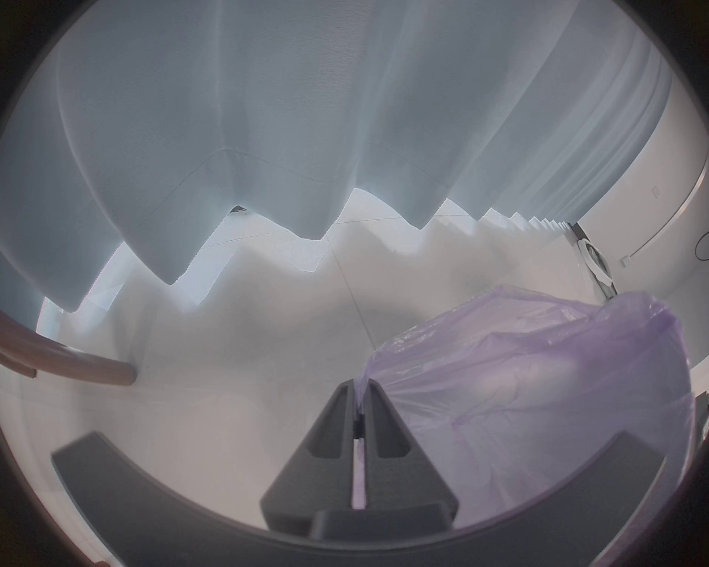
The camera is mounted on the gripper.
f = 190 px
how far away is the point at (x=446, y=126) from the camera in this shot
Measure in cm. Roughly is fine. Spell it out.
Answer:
nineteen centimetres
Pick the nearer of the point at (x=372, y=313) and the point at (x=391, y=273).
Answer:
the point at (x=372, y=313)
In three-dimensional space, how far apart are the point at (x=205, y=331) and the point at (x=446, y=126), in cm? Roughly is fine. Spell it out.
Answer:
forty centimetres
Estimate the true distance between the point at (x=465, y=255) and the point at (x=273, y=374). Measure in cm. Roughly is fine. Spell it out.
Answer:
forty-four centimetres
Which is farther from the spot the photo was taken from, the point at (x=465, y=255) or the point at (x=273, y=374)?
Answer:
the point at (x=465, y=255)
